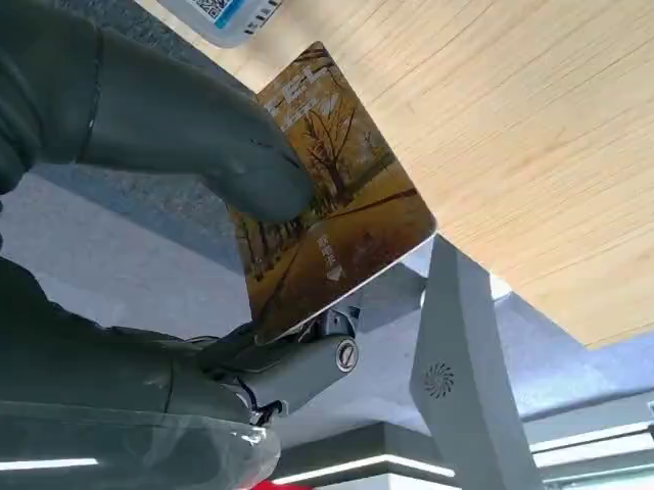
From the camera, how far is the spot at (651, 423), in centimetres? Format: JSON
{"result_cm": 283.2}
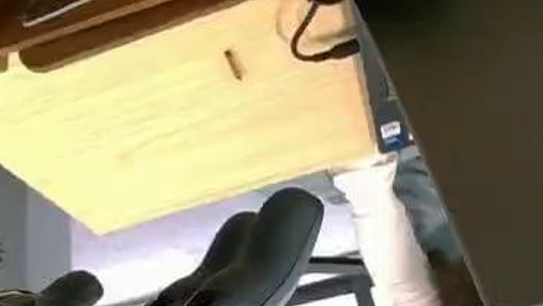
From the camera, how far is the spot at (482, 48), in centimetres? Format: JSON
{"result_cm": 32.3}
